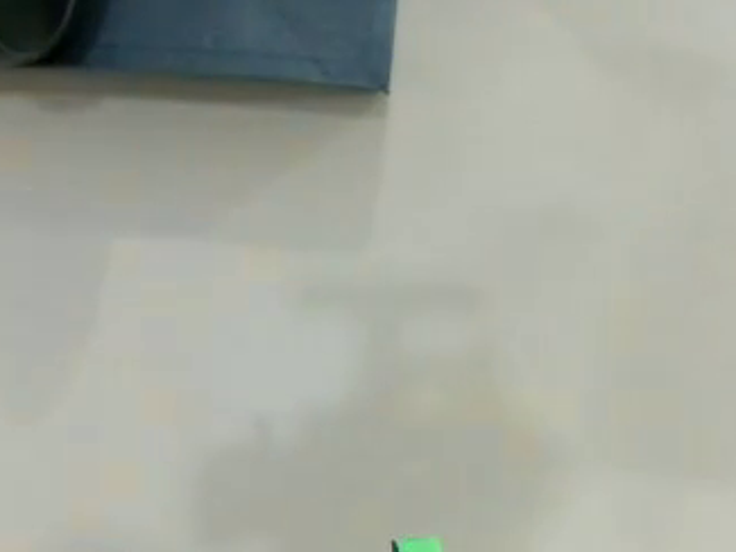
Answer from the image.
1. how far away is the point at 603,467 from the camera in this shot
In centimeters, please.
Approx. 39.2 cm.
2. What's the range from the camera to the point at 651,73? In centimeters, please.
Approx. 41.2 cm.
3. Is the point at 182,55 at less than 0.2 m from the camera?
No.
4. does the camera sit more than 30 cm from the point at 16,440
Yes.
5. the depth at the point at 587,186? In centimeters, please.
Approx. 40.5 cm.
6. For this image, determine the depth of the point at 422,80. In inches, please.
Approx. 16.0 in.
